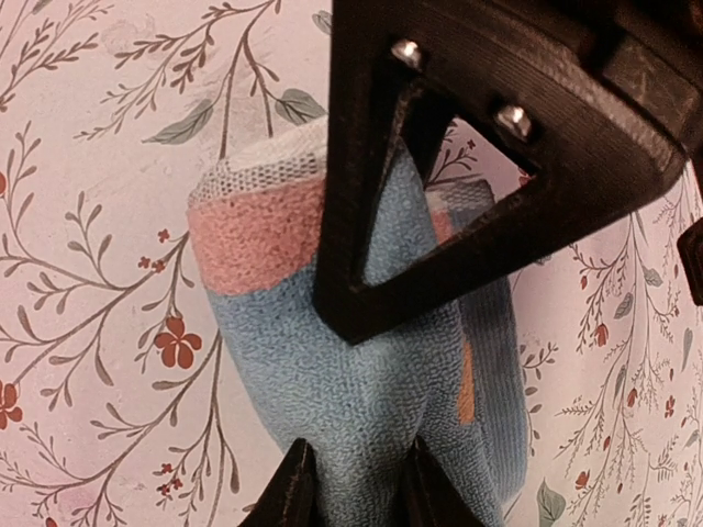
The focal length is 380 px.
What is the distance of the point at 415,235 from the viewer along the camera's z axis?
80mm

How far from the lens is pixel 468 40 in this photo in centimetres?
4.4

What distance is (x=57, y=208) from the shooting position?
0.097 meters

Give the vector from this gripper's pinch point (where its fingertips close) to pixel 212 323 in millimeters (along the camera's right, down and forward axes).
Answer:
(-45, -33, 16)

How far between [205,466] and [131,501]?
32mm

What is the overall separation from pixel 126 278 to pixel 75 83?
0.256 feet

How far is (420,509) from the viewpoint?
5.9 centimetres

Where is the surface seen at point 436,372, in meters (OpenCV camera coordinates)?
(0.020, 0.026, 0.084)

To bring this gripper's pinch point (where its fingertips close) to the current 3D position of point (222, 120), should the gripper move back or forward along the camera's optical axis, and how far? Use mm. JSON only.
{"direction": "forward", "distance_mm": 24}

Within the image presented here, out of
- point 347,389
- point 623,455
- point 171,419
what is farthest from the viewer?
point 623,455

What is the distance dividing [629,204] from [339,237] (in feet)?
0.176

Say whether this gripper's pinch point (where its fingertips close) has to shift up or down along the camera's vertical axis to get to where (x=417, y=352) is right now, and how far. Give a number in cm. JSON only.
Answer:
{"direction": "up", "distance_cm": 3.2}

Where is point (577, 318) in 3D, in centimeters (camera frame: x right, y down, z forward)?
(10.5, 2.7, 15.2)

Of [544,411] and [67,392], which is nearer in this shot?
[67,392]

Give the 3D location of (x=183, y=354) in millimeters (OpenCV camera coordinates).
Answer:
(-52, 29, 105)

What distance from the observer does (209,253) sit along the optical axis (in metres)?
0.082

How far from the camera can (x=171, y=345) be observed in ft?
0.343

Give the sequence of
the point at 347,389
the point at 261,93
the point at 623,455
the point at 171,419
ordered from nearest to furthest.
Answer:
the point at 347,389 < the point at 171,419 < the point at 261,93 < the point at 623,455

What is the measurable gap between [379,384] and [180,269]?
70mm

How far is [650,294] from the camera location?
17.5 centimetres

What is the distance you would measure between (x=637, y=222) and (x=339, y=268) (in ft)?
0.654

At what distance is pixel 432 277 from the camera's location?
0.231ft

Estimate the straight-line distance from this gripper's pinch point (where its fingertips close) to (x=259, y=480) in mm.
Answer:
40

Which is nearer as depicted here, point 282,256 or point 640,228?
point 282,256

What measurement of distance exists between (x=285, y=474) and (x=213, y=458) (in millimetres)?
47

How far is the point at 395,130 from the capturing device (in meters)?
0.067

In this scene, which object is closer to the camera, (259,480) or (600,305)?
(259,480)
